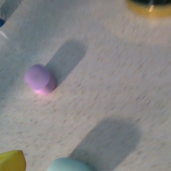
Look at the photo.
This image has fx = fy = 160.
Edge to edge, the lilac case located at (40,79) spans 5.7 centimeters.
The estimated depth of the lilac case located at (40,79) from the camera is 26.2 centimeters.
